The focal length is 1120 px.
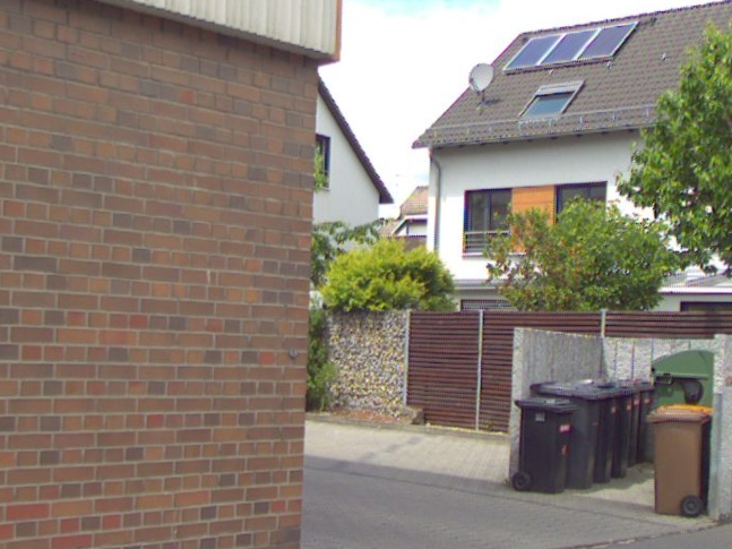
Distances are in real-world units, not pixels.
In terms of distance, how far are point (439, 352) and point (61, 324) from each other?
530 inches

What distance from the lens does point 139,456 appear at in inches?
224

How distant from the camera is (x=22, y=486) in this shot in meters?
5.18

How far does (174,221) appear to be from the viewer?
586cm

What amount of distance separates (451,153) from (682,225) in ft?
46.1

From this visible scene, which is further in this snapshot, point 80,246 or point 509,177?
point 509,177

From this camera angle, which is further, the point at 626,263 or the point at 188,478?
the point at 626,263

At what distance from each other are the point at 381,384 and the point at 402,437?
2963 millimetres

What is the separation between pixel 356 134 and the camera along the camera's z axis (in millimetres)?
38811

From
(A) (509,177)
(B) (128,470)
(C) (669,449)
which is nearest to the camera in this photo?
(B) (128,470)

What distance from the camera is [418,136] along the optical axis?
31.5 m

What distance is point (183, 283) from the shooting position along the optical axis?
5.92 metres

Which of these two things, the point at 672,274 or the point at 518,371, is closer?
the point at 518,371

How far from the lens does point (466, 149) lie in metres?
31.1

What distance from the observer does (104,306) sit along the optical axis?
18.3 feet

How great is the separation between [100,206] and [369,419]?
13.6 metres

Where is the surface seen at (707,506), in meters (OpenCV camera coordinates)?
(2.98, 1.99, 10.29)

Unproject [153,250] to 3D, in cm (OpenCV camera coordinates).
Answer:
(-112, -12, 580)

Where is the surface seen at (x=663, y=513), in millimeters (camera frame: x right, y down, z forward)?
(2575, 2032, 10144)

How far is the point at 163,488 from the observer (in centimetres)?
579

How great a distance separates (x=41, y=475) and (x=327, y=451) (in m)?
9.26

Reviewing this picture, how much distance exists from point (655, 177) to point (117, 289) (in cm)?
1189

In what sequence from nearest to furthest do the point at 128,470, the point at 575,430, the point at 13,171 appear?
1. the point at 13,171
2. the point at 128,470
3. the point at 575,430
